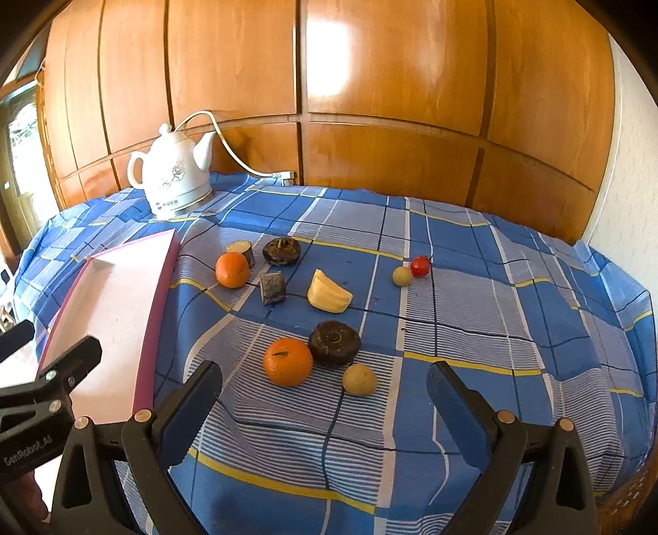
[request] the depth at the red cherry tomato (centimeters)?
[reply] 30 cm
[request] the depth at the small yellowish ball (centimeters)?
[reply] 18 cm
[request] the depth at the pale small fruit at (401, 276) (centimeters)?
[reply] 29 cm
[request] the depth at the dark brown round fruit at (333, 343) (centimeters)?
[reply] 21 cm
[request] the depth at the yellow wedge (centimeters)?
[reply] 25 cm
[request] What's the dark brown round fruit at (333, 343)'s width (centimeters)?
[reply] 4 cm
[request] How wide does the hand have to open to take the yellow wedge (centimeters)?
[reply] 4 cm
